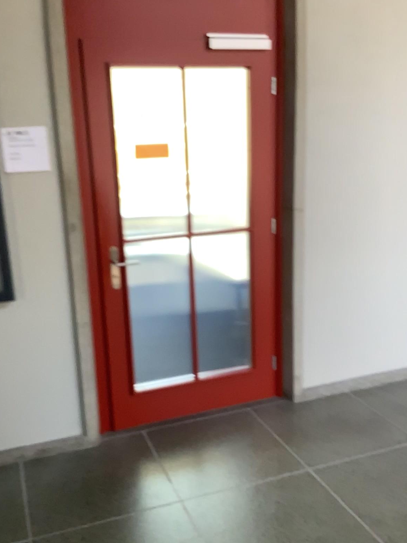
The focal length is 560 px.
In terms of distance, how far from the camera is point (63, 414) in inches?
120

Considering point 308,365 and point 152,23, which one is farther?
point 308,365

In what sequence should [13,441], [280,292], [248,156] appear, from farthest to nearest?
1. [280,292]
2. [248,156]
3. [13,441]

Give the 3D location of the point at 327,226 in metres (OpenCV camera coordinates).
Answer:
(0.75, -0.27, 3.44)

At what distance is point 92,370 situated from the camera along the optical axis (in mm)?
3037

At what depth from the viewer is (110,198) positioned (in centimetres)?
292

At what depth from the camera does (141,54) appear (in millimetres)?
2845

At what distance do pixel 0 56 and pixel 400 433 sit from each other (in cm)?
282

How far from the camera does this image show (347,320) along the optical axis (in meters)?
3.64

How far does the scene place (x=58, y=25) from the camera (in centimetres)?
267

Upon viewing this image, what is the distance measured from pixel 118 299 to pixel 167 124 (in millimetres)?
983

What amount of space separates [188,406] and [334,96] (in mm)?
2013

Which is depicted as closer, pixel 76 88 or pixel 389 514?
pixel 389 514

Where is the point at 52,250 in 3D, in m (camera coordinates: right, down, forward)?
(-0.77, -0.11, 2.84)

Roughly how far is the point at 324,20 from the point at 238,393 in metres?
2.23

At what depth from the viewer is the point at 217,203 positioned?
321 centimetres

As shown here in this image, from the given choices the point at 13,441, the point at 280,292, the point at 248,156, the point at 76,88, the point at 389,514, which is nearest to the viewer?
the point at 389,514

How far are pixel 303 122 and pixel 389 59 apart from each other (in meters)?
0.67

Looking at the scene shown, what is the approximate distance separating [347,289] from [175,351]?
3.84ft

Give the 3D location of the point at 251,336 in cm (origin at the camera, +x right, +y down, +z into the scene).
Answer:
(30, 40, 351)

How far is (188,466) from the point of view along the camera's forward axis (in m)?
2.84

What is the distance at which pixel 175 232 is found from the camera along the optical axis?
3.12 meters

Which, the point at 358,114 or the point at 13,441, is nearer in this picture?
the point at 13,441
